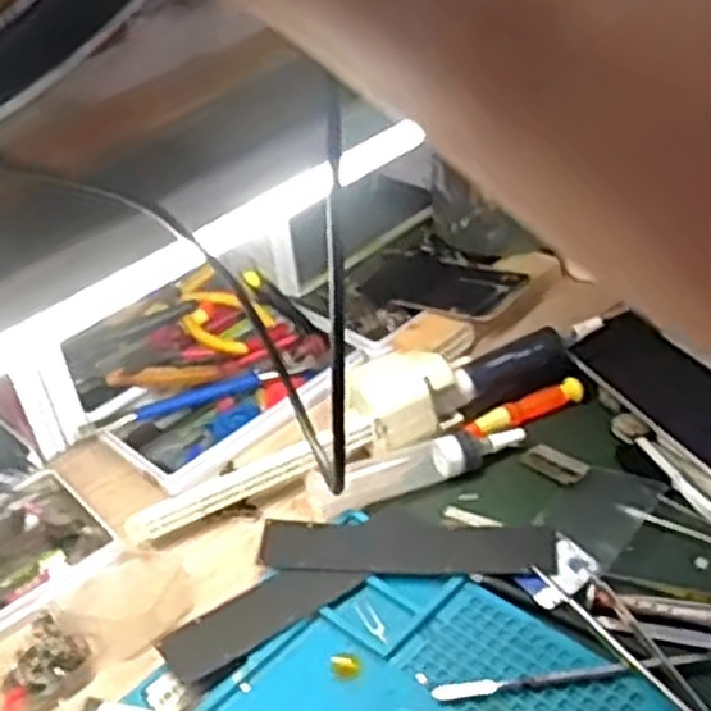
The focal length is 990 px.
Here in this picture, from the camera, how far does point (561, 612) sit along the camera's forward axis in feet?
1.678

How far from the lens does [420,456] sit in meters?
0.611

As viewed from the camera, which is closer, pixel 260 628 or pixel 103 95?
pixel 103 95

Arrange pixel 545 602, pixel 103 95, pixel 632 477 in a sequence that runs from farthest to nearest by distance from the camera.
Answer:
pixel 632 477
pixel 545 602
pixel 103 95

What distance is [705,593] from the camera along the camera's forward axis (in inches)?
19.98

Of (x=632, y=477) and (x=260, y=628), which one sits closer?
(x=260, y=628)

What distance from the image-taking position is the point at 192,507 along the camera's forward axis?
1.880ft

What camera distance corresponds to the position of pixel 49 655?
1.672 feet

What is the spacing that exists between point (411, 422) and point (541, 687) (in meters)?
0.186

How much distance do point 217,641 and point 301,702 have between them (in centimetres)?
5.8

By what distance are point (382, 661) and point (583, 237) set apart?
0.301 metres

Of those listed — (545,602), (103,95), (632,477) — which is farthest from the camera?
(632,477)

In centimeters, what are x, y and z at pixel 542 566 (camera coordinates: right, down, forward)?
(10.0, 11.4, 52.8)

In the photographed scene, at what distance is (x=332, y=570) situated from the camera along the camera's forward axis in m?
0.548

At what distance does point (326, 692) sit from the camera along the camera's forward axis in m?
0.488

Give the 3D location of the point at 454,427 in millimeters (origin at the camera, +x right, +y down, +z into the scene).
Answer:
(62, 47, 633)

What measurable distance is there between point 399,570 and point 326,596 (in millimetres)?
43

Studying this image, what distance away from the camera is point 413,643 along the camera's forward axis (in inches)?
19.98

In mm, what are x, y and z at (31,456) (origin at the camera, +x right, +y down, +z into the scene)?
(-215, 68, 645)

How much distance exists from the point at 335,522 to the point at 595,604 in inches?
6.08

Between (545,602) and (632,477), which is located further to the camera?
(632,477)

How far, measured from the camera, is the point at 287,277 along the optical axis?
0.759m

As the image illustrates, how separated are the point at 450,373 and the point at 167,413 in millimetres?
200
